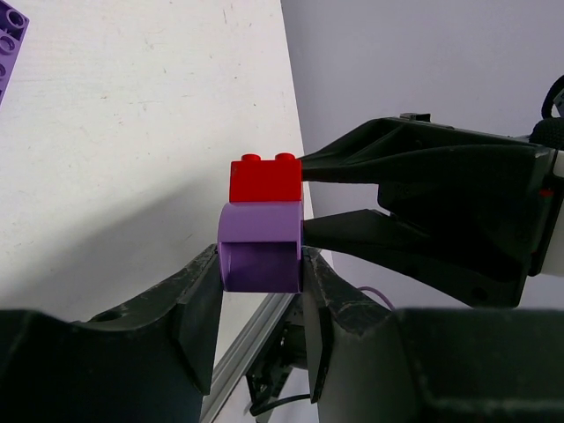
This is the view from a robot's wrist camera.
Query: Looking at this photo, what's the depth of the purple lego seen at <259, 233>? [inches]
Result: The depth is 5in.
